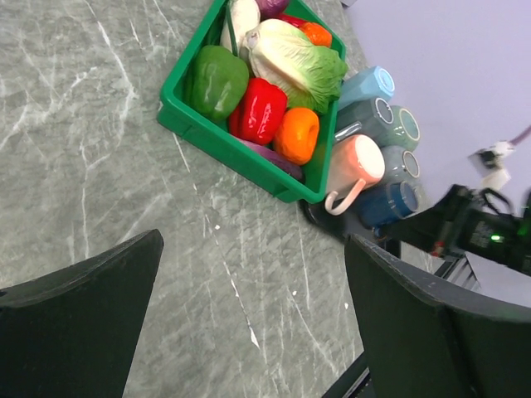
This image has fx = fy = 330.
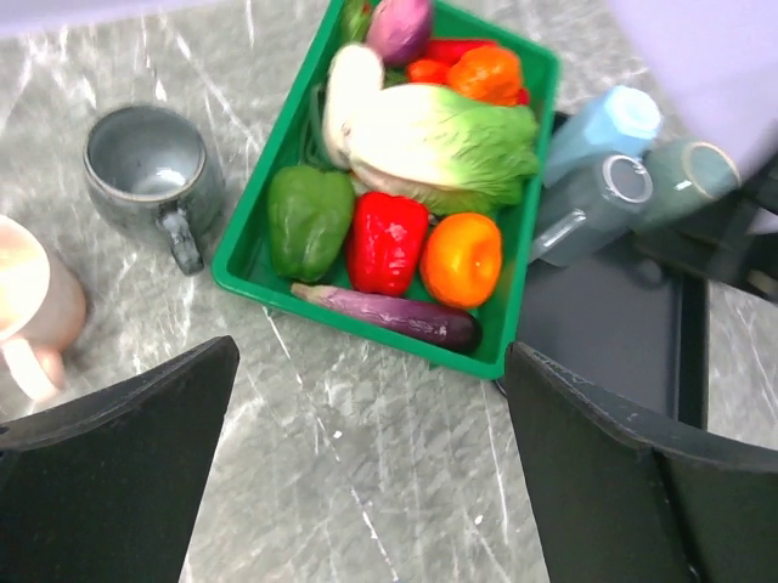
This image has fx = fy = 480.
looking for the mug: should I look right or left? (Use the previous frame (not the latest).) Right
